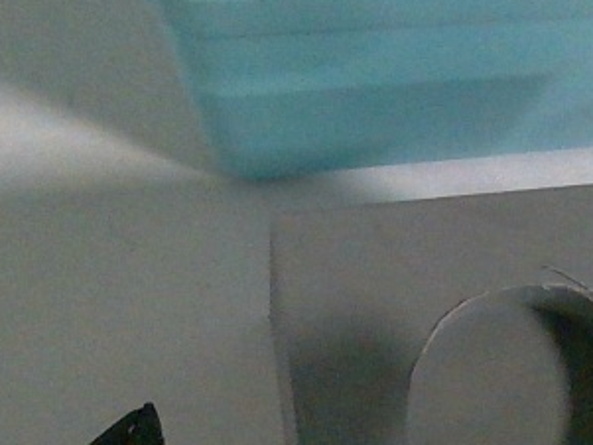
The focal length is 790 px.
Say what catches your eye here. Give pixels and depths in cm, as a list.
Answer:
- blue box [554,4]: 14.5 cm

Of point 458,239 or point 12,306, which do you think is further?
point 12,306

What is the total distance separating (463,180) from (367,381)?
4.51 inches

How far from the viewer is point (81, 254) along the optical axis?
0.225 meters

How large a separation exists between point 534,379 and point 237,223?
0.111 m

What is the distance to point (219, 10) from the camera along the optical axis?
5.42 inches

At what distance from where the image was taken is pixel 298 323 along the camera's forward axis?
0.137 m

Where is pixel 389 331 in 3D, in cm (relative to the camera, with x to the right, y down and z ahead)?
(1.6, 1.9, 13.7)

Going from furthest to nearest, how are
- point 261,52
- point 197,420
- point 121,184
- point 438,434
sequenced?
point 121,184 > point 197,420 > point 261,52 > point 438,434

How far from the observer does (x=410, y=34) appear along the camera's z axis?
0.152 m

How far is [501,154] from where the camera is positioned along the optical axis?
0.236m

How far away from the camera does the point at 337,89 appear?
175 millimetres

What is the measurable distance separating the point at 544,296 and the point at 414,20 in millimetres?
57

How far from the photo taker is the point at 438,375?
0.136m

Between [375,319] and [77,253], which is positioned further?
[77,253]

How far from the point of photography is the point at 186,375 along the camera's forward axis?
8.44 inches

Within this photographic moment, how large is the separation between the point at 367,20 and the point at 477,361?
0.214 ft

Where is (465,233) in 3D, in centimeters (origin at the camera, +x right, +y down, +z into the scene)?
(3.2, 0.2, 14.4)
